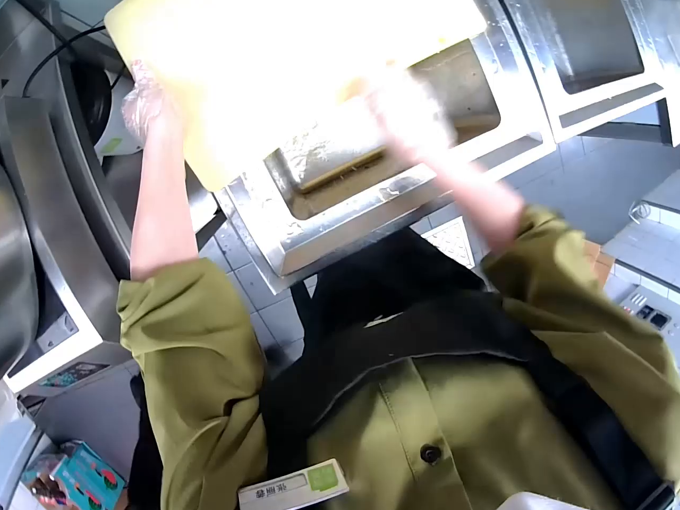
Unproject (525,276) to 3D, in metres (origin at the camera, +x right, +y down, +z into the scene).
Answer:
(0.176, 0.022, 0.278)

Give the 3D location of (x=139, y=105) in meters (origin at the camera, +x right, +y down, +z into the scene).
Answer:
(-0.227, -0.160, 0.286)

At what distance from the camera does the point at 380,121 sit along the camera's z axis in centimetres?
33.7

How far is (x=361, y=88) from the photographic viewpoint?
341 millimetres

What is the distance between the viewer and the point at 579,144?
127.4 centimetres

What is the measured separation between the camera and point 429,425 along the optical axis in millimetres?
186

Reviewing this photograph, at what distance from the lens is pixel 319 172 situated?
0.701 meters

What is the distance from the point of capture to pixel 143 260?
0.249 m

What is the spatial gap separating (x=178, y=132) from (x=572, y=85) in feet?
3.226

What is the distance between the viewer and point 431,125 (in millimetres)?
336

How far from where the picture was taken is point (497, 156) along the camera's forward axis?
425 millimetres

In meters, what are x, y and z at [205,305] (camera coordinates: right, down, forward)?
(-0.114, 0.043, 0.259)

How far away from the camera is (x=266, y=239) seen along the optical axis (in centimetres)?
44.0
